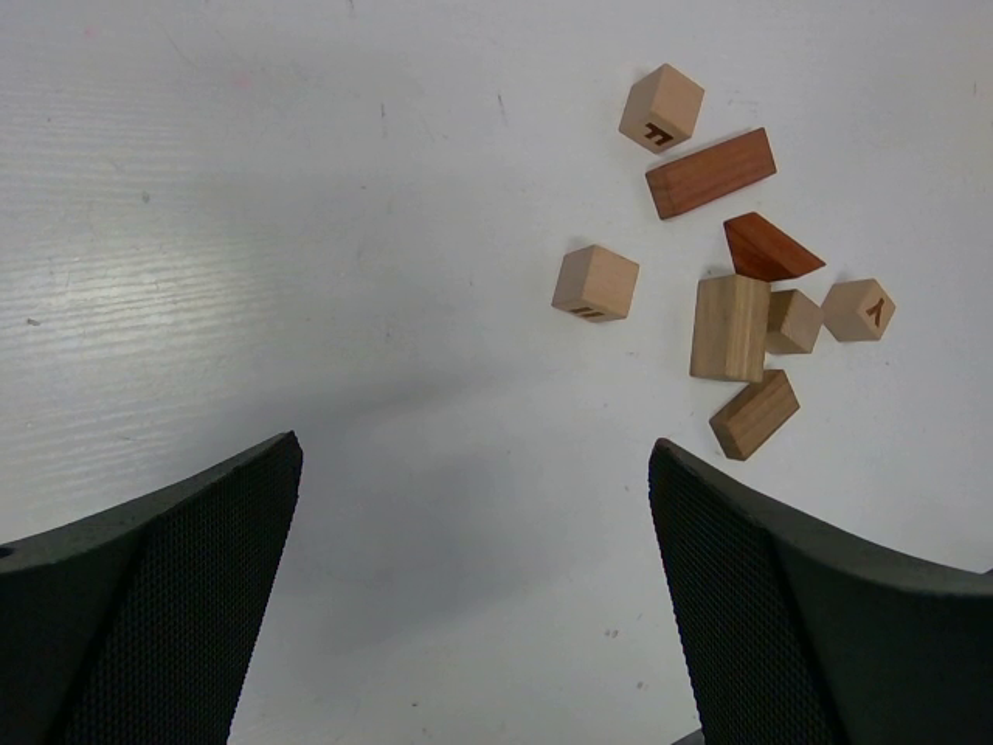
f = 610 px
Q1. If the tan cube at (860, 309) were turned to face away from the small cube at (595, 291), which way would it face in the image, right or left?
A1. Right

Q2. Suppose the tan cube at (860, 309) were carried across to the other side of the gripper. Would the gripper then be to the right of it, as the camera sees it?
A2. Yes

